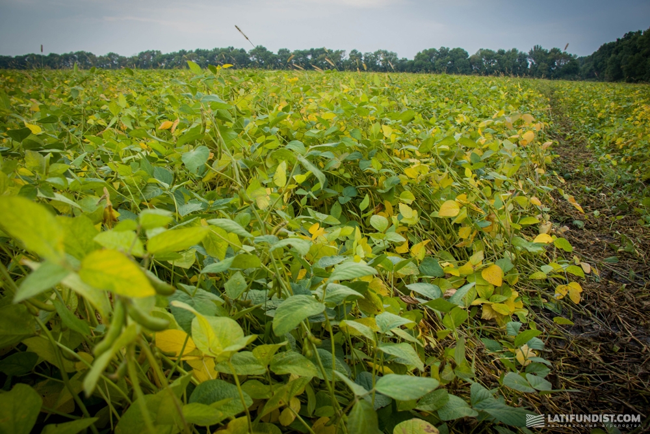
Is the soybean pod at (112, 328) more distant from the camera than 60 cm? no
Work out how far the yellow soybean leaf at (115, 274) is from the soybean pod at (112, 328). Measure in centimeters. Leave out the unit. 4.2
From the viewpoint of this shot, is the yellow soybean leaf at (115, 274) under 50 cm away? yes
